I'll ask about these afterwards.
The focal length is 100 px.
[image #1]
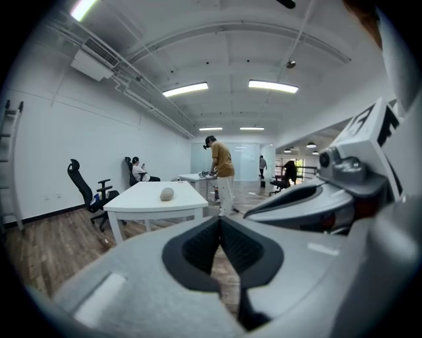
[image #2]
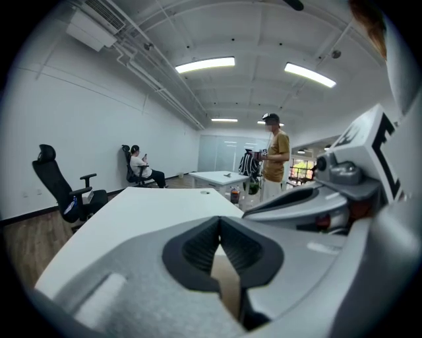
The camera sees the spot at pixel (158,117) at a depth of 270 cm.
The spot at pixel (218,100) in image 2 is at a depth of 397 cm.
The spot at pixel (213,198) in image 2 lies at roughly 56 cm from the camera.
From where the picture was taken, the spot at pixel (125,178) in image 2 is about 187 cm away.
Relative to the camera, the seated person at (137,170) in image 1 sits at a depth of 224 cm.
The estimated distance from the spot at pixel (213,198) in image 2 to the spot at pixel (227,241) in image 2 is 48 cm.
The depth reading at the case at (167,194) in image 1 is 56 cm.
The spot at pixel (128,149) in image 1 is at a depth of 233 cm.
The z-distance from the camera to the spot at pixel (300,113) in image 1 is 297 cm.
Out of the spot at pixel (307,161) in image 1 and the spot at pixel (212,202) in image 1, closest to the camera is the spot at pixel (212,202) in image 1.
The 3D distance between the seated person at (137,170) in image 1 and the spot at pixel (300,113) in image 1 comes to 595 cm.
